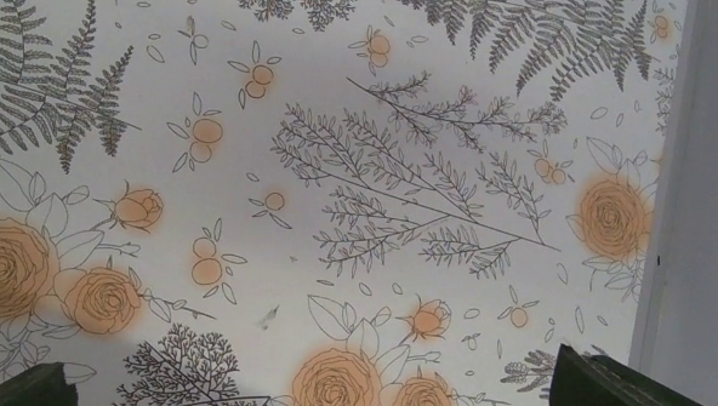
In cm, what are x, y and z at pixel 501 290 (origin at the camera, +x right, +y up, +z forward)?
(6.8, -4.2, 26.0)

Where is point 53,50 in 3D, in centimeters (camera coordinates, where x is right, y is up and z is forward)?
(-12.9, 6.5, 20.9)

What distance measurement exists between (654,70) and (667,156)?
1.98 inches

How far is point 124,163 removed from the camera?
212mm

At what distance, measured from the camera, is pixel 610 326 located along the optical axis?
277mm

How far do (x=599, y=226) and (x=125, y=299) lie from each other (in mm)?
236

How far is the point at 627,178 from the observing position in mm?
294

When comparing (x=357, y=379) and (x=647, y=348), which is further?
(x=647, y=348)

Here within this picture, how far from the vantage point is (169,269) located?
21.2cm

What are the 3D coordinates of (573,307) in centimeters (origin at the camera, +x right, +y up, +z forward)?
(10.7, -5.3, 27.1)

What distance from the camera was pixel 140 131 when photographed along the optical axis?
216 mm

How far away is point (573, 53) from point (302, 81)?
0.15 meters

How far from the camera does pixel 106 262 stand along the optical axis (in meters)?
0.20

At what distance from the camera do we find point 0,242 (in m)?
0.19

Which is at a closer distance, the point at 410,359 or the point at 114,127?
the point at 114,127

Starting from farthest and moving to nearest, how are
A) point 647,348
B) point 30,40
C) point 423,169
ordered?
point 647,348, point 423,169, point 30,40

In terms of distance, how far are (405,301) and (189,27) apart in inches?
6.26

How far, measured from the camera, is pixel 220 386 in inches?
8.32

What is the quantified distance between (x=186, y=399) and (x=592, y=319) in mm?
201

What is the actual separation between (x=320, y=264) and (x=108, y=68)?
0.13m

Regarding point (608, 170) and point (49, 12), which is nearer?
point (49, 12)

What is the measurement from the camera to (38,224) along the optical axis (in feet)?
0.65

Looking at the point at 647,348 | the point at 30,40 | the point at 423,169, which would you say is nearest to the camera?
the point at 30,40
